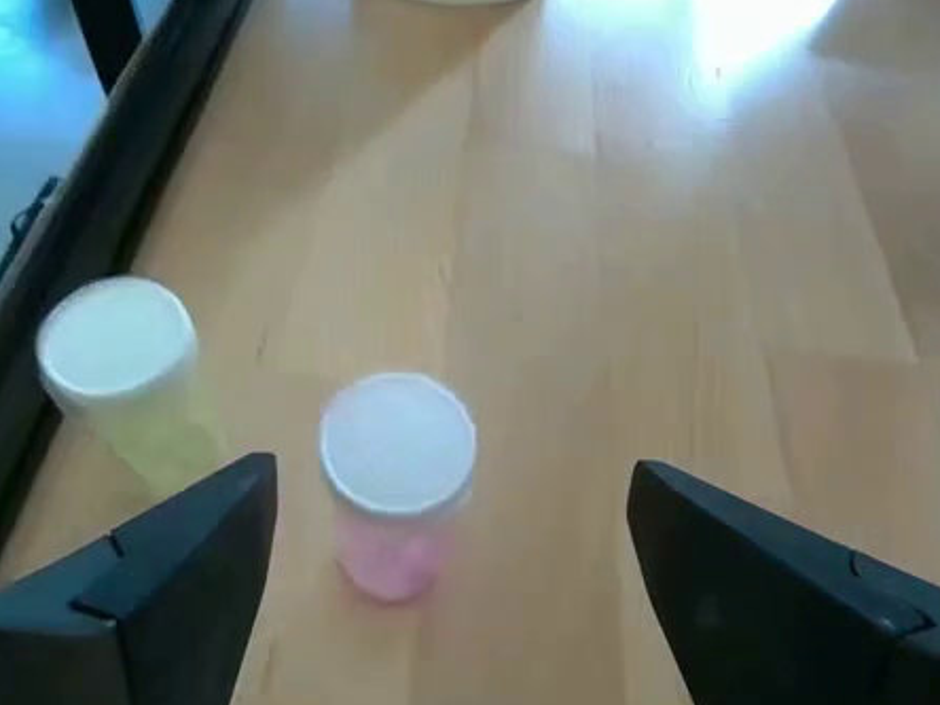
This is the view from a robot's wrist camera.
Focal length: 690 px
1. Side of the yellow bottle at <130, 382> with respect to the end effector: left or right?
left
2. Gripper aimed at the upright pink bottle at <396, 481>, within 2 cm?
yes
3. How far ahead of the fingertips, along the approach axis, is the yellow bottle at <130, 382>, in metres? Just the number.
0.018
